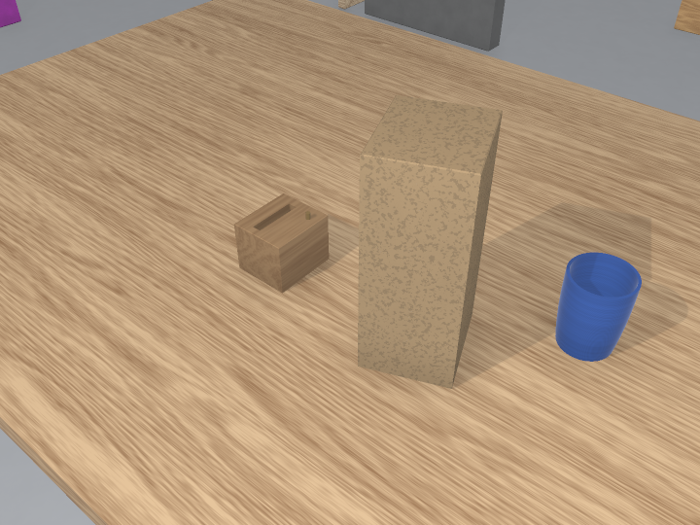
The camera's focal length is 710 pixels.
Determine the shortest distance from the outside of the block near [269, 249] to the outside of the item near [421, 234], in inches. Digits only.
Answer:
2.9
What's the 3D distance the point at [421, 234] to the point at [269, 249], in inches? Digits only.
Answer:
7.2
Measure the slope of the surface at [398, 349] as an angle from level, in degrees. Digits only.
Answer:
90
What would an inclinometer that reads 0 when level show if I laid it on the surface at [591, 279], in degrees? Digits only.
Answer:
88
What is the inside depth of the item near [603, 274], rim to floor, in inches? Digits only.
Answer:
2.4
